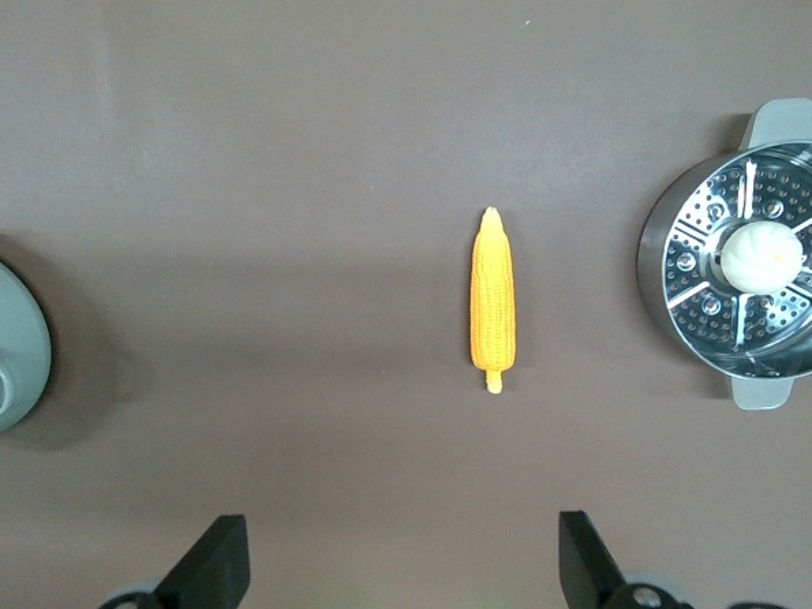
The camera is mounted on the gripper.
[request] up or down in the picture so the gripper points at the corn
Tell me briefly.
[reply] Should be up.
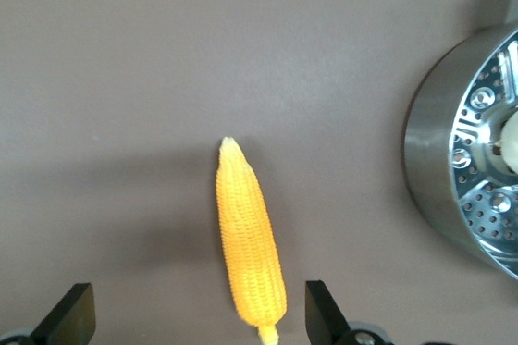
[request] up or down in the picture so the gripper points at the corn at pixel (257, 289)
Tell me briefly.
[reply] Should be down.
